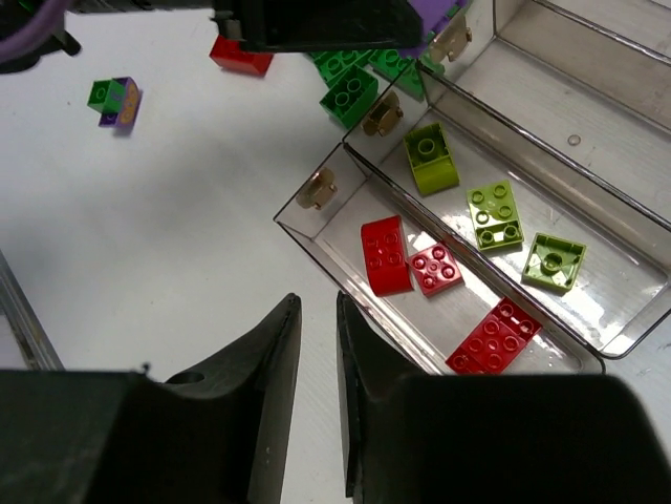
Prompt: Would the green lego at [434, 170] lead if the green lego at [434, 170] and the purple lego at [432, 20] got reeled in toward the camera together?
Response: No.

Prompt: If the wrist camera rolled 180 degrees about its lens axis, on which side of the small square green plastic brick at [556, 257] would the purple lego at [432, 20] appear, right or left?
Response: Right.

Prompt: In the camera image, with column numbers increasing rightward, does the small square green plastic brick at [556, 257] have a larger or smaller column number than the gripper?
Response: Larger.

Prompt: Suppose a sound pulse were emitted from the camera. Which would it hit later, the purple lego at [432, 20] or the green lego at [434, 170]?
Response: The green lego.

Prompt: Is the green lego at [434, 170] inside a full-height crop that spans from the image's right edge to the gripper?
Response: Yes.

